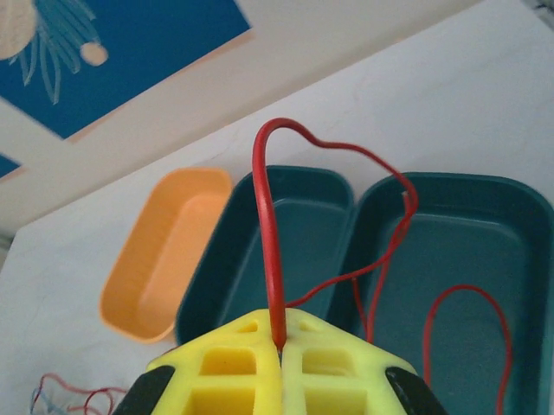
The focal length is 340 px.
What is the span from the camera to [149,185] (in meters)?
0.66

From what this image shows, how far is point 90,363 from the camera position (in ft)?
1.65

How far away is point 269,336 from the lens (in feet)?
0.25

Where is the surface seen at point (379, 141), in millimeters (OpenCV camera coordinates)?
(139, -88, 451)

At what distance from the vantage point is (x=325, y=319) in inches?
12.03

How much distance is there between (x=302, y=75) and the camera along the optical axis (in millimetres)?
574

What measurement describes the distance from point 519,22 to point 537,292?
36.7cm

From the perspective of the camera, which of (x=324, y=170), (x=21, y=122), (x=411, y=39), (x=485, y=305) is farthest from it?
(x=21, y=122)

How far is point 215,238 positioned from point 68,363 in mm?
342

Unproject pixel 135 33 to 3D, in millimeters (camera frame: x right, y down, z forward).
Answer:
(-204, -255, 492)

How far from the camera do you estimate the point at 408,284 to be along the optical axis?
34.5 centimetres

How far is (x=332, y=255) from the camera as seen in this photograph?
1.310 ft

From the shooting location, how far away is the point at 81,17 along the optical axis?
468mm

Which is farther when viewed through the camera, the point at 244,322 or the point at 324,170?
the point at 324,170

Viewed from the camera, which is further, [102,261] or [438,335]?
[102,261]

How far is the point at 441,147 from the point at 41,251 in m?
0.80

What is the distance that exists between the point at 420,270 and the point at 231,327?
1.021 ft

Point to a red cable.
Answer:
(267, 224)
